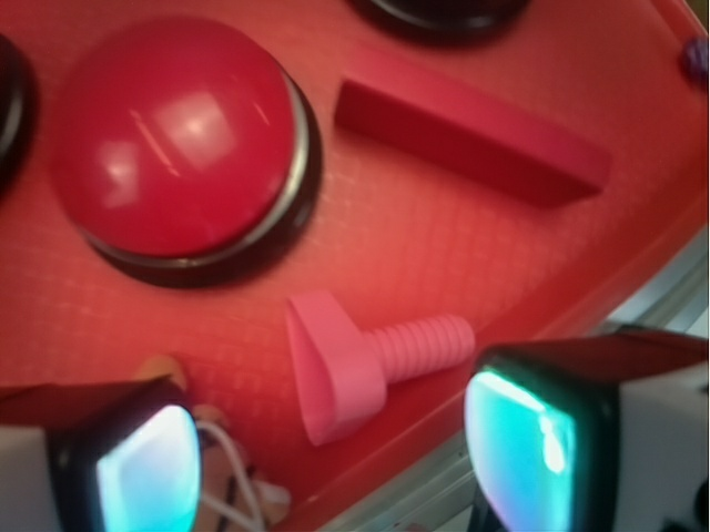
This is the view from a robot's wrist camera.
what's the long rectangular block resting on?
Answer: It's resting on a red textured surface.
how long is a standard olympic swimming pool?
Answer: 50 metres
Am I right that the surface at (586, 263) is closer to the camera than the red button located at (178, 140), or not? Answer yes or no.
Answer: No.
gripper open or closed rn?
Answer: The gripper is open, with its two fingers apart.
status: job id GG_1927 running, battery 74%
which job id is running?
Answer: The running job id is GG_1927.
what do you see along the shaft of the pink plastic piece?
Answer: It has ridged screw threads running along it.
